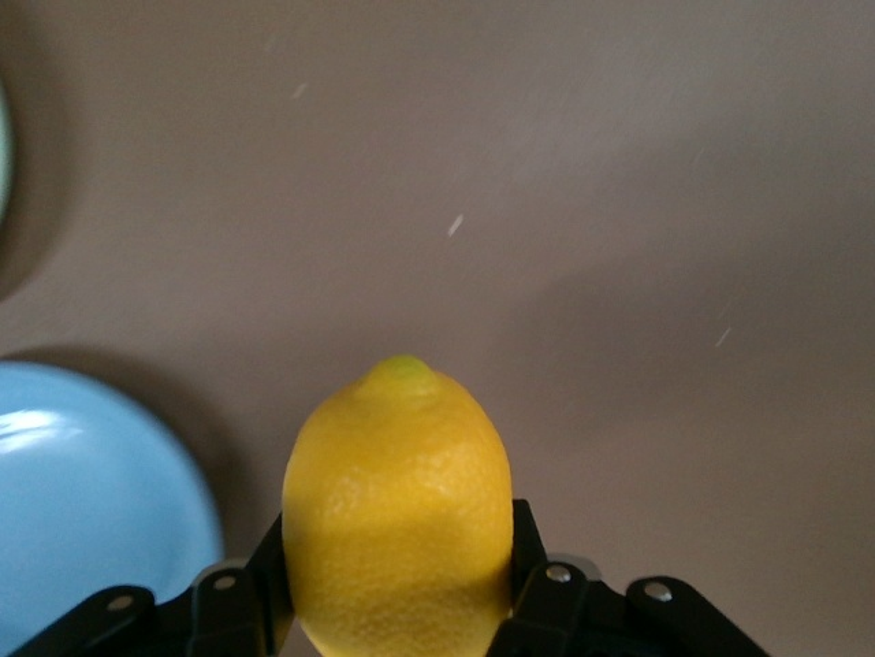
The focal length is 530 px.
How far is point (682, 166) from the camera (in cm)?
27.6
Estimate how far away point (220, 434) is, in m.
0.285
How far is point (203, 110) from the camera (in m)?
0.260
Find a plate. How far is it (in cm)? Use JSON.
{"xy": [107, 503], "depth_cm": 27.9}
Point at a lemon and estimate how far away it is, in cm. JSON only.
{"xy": [399, 498], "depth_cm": 10.9}
